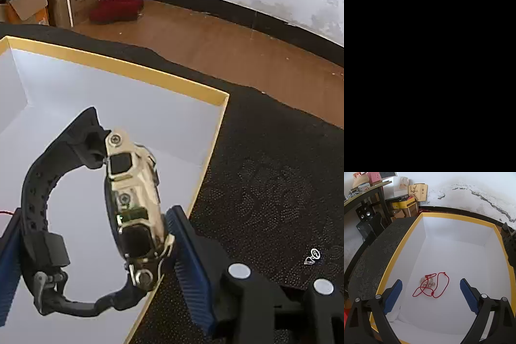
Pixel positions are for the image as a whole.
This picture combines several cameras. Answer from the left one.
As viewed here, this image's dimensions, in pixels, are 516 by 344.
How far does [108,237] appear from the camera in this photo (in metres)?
0.266

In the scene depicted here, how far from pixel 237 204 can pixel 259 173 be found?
0.052 m

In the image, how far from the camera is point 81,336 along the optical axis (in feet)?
0.703

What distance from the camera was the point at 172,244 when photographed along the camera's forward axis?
3.77 inches

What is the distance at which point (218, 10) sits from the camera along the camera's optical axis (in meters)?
1.371

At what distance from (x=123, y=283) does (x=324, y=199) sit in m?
0.244

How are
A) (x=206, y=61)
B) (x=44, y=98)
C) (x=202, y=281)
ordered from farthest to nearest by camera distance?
(x=206, y=61), (x=44, y=98), (x=202, y=281)

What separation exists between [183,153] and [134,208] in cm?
23.0

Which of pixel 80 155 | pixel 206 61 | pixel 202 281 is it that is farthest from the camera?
pixel 206 61

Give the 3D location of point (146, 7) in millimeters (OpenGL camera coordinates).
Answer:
(-98, 859, -1399)

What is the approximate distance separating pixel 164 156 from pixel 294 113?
21.3 centimetres

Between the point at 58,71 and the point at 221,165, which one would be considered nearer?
the point at 58,71

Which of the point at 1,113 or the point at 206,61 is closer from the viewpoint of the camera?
the point at 1,113

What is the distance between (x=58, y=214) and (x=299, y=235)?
25.0 centimetres

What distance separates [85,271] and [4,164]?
0.497 feet

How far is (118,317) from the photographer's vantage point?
228mm

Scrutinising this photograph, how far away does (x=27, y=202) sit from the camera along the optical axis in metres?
0.096

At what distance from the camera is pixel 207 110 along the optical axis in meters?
0.254

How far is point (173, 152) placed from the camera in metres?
0.317

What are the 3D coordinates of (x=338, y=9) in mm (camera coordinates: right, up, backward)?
(852, 715, -1110)

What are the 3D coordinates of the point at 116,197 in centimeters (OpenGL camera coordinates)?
(-1.6, -0.8, -8.7)

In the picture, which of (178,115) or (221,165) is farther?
(221,165)

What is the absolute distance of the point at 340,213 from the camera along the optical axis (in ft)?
1.039
